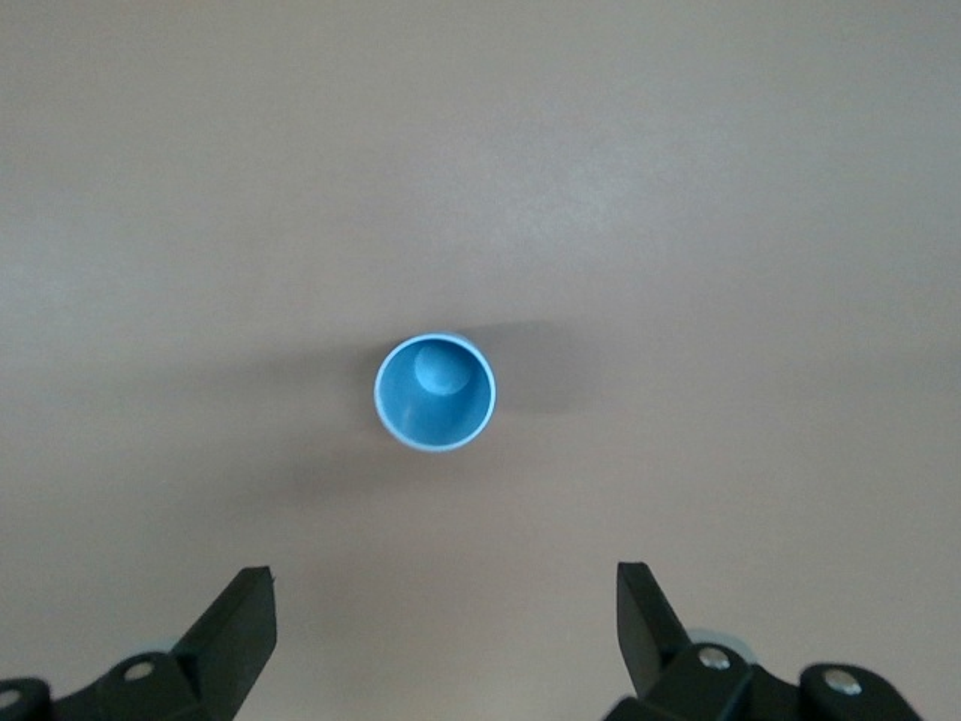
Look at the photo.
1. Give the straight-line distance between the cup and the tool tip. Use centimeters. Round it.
32 cm.
